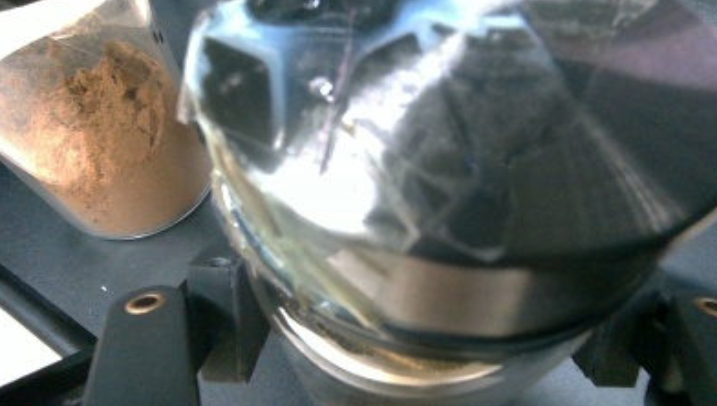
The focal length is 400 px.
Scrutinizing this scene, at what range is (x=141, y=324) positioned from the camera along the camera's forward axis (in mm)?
61

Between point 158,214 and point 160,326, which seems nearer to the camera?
point 160,326

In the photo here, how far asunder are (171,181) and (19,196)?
90 mm

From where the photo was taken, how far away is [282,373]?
0.470ft

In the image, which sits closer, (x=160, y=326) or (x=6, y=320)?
(x=160, y=326)

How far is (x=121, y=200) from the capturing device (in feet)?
0.54

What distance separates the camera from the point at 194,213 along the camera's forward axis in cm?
19.4

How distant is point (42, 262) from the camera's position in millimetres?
177

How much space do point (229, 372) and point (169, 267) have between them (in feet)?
0.38

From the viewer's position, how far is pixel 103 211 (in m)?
0.17

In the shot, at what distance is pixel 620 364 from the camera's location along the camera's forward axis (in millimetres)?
72

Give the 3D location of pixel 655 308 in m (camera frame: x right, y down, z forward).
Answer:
(0.052, 0.019, 0.068)

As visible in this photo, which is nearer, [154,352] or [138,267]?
[154,352]

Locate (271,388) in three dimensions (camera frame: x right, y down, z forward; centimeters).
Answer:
(-3.0, 6.4, 13.9)

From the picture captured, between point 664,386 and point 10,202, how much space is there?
0.26 meters

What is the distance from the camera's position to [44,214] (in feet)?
0.63

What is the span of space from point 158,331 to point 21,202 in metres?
0.19
